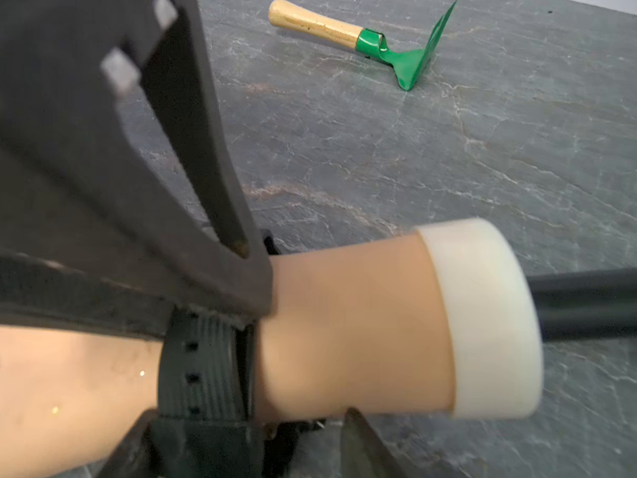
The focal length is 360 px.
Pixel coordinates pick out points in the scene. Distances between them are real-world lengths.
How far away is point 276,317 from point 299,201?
0.400 feet

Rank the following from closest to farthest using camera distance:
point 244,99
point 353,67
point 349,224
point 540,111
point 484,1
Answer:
1. point 349,224
2. point 244,99
3. point 540,111
4. point 353,67
5. point 484,1

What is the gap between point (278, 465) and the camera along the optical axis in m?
0.12

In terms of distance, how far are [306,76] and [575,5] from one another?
32.1 centimetres

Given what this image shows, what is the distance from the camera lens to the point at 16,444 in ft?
0.28

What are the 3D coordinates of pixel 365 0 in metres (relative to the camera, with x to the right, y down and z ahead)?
(0.049, -0.248, 0.409)

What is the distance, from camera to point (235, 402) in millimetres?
76

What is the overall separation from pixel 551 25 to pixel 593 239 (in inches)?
10.69

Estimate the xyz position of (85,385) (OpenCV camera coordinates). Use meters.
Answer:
(-0.065, 0.038, 0.089)

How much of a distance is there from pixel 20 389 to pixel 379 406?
0.332 feet

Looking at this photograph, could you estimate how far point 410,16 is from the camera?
15.26 inches

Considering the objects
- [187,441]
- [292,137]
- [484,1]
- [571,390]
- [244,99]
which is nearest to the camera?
[187,441]

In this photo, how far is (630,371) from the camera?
16.9 centimetres

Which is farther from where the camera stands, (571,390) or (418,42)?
(418,42)

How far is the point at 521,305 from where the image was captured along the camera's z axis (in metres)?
0.09

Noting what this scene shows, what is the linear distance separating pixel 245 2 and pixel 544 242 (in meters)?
0.37

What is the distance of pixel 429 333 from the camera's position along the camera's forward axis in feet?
0.30

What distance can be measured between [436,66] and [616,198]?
157 mm

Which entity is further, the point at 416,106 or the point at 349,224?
the point at 416,106

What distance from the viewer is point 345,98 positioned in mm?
279

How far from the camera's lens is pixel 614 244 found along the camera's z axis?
0.698 feet

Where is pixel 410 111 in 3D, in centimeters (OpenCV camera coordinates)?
(6.3, -8.6, 27.4)

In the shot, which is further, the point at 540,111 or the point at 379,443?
the point at 540,111
